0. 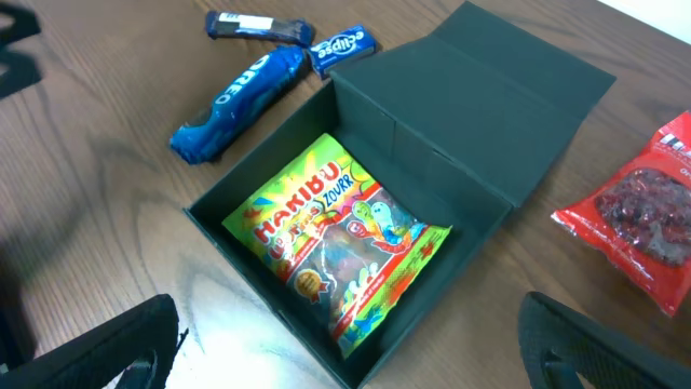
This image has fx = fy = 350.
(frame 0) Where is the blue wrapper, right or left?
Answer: left
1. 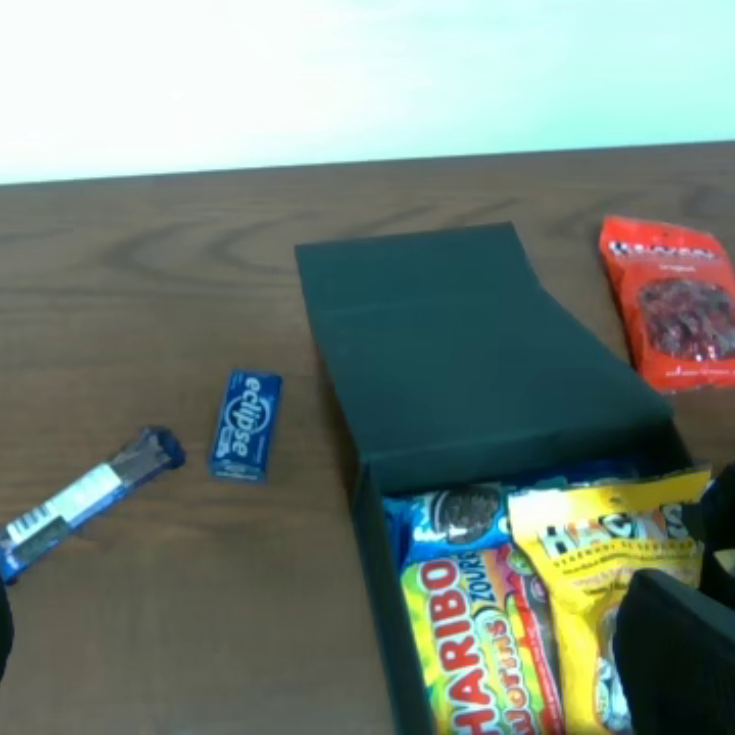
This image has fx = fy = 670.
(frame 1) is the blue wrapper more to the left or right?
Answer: left
